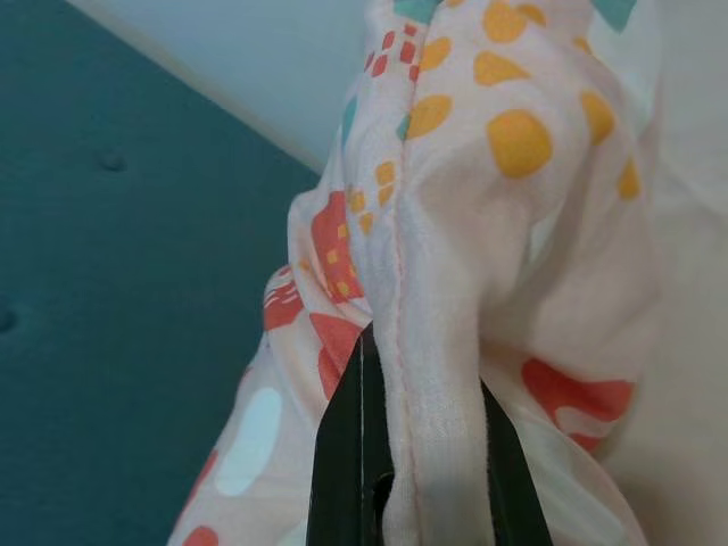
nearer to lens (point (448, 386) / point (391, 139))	Point (448, 386).
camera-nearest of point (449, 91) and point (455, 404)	Point (455, 404).
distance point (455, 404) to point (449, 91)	2 inches.
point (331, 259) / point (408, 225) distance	3 inches.
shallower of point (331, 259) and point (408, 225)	Point (408, 225).
